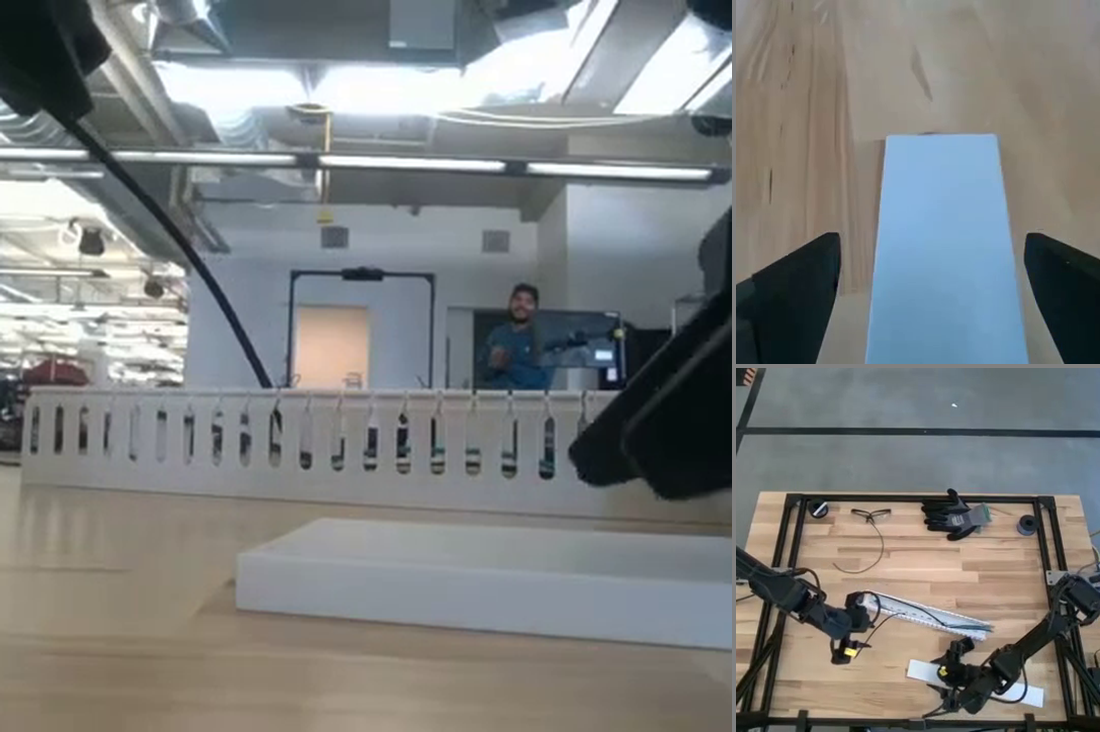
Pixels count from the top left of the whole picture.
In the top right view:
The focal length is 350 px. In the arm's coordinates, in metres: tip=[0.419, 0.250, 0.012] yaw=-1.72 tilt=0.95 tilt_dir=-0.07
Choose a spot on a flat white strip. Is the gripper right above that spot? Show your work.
Flat white strip: at (939, 245)
Going straight down, the gripper lands at: (940, 269)
Offset right in the image ~ 0.000 m
Offset up in the image ~ 0.009 m
Image right, in the arm's axes = (cos(yaw), sin(yaw)) = (cos(-1.72), sin(-1.72)) = (-0.149, -0.989)
Image up, in the arm's axes = (-sin(yaw), cos(yaw)) = (0.989, -0.149)
Move = offset right * image right + offset up * image up = 0.000 * (-0.149, -0.989) + 0.009 * (0.989, -0.149) = (0.009, -0.001) m
Goal = tip + move = (0.419, 0.250) + (0.009, -0.001) = (0.428, 0.249) m
Length of the move = sqrt(0.009**2 + (-0.001)**2) = 0.009 m
Lined up (within 0.02 m)? 0.009 < 0.02, so yes
